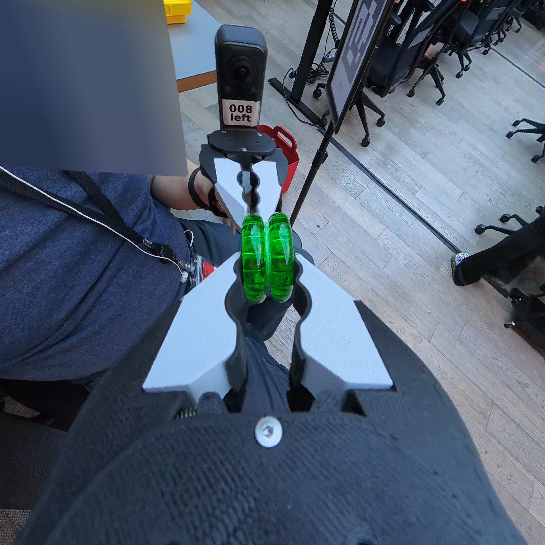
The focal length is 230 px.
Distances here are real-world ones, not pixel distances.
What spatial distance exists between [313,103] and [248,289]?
2395 millimetres

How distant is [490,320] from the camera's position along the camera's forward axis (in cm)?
149.1

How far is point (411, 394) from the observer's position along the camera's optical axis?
0.199 feet

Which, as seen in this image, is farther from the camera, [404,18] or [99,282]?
[404,18]

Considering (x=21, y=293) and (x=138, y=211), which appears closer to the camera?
(x=21, y=293)

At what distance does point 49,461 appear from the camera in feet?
1.041

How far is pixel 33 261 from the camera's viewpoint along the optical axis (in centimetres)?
23.2

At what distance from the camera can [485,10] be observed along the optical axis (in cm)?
190.2

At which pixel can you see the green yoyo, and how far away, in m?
(266, 258), 0.123 m

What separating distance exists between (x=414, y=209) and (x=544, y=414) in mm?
1445

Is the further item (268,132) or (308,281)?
(268,132)

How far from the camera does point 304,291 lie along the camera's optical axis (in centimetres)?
10.0

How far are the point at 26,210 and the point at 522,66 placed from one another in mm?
6800

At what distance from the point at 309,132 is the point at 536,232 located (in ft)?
5.027

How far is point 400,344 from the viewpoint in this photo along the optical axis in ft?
0.246

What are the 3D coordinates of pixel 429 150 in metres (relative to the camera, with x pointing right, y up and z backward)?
(1.467, 1.139, -2.136)

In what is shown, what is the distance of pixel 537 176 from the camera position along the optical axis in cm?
245.3

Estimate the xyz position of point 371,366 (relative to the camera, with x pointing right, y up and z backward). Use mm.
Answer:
(29, -28, -68)
